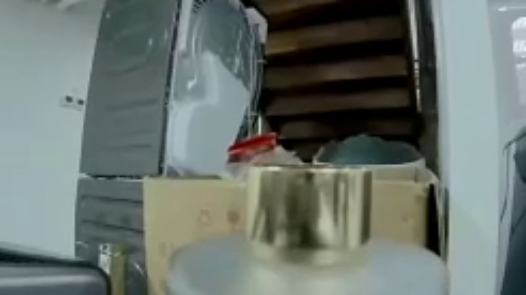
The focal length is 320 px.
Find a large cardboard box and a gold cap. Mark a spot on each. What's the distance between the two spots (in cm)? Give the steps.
Large cardboard box: pixel (182, 210), depth ≈ 53.6 cm
Gold cap: pixel (311, 210), depth ≈ 6.5 cm
Offset across the image ≈ 23.4 cm
Depth offset = 53.6 − 6.5 = 47.1 cm
Distance = √(offset across the image² + depth offset²) = √(23.4² + 47.1²) = 52.6 cm
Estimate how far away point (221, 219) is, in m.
0.504
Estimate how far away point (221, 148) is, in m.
1.107
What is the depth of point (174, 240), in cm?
54.7
